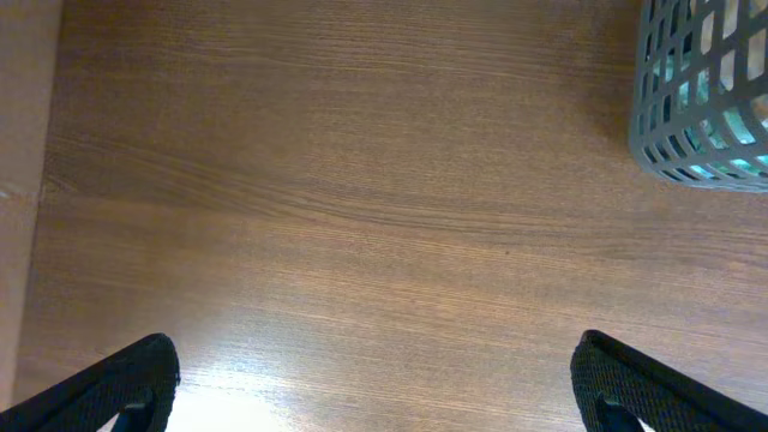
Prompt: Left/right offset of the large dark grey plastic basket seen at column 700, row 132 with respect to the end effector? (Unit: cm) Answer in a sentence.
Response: The arm's lateral step to align the jaws with the large dark grey plastic basket seen at column 700, row 132 is 20.2 centimeters to the right.

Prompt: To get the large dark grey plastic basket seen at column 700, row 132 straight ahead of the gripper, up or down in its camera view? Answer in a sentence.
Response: Pointing the TCP at the large dark grey plastic basket seen at column 700, row 132 means moving it in the image up.

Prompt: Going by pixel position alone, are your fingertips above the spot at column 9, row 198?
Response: No.

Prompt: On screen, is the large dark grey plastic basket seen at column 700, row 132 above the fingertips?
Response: Yes.

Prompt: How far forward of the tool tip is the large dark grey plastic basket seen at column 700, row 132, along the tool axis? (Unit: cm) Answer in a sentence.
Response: Measured along the approach axis, the fingertips are short of the large dark grey plastic basket seen at column 700, row 132 by 17.6 centimeters.

